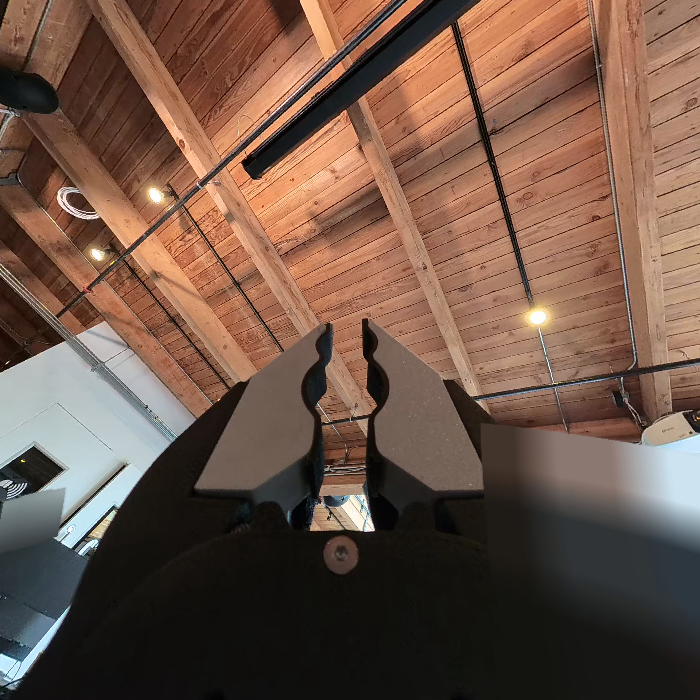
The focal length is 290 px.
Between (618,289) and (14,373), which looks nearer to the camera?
(618,289)

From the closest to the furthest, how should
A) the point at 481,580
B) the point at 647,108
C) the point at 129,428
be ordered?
the point at 481,580
the point at 647,108
the point at 129,428

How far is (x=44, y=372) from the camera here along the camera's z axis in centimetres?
351.7

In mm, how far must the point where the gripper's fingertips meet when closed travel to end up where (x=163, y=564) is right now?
118

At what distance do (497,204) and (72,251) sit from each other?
4.584 m

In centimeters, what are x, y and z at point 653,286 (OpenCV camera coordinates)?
(185.5, -38.7, 179.4)

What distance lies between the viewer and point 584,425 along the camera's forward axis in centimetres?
271.1

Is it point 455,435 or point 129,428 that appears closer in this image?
point 455,435

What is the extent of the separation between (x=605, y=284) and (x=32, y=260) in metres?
6.425

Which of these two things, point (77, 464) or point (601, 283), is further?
point (77, 464)

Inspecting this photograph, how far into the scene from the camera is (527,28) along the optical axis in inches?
61.39

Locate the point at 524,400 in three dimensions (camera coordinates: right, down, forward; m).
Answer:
(1.672, 0.488, 2.815)

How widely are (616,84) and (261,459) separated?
2334 millimetres

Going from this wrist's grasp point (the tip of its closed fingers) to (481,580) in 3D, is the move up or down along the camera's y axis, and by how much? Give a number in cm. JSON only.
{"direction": "down", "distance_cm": 5.1}

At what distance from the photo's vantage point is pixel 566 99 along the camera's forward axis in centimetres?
165.8

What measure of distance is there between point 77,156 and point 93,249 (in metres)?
1.092

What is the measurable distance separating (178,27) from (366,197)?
1.718 meters

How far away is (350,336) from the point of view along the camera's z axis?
302.3cm

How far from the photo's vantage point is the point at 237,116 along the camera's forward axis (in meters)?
2.240

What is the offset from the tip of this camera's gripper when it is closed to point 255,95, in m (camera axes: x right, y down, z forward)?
(-0.685, -1.830, 1.977)

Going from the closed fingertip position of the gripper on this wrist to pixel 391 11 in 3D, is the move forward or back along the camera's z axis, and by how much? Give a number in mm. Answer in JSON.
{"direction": "forward", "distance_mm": 1224}

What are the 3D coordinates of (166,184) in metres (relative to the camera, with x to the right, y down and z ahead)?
(-1.709, -1.543, 2.740)

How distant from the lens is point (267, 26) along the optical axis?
74.86 inches

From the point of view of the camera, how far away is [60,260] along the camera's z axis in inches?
134.00

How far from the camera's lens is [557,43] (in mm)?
1556

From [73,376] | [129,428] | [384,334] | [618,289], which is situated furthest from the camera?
[129,428]

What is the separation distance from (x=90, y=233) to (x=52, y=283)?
1.436 metres
